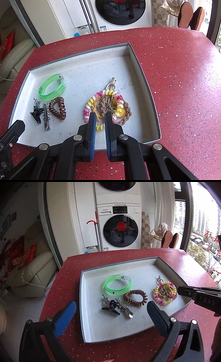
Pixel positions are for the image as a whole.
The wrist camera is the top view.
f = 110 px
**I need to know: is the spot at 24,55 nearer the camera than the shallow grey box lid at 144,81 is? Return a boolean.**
False

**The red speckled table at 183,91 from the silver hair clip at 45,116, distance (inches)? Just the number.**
11.1

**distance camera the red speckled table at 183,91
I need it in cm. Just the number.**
18.9

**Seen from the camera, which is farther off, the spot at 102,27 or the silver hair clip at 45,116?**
spot at 102,27

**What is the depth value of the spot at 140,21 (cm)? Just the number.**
102.1

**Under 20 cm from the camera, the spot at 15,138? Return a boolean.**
True

